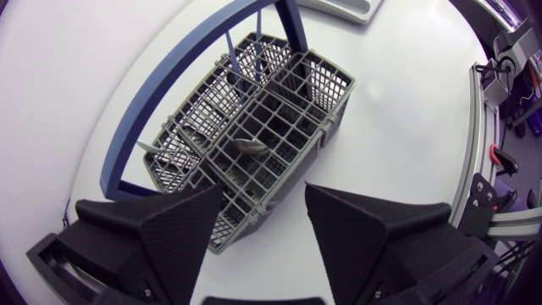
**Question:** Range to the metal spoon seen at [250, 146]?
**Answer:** ~16.1 cm

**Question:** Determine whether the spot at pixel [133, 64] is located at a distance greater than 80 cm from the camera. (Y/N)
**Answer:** N

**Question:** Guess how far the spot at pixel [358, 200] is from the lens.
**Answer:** ~6.4 cm

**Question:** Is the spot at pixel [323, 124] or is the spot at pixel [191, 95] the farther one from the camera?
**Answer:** the spot at pixel [191, 95]

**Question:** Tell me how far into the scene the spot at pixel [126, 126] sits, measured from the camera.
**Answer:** ~9.2 cm

